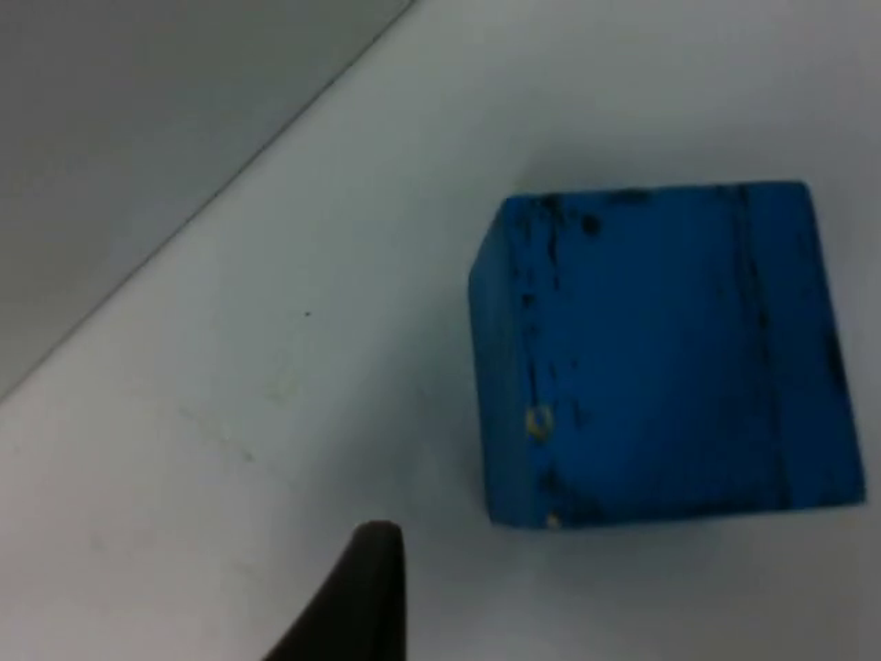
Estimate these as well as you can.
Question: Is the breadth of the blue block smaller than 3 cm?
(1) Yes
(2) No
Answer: (2) No

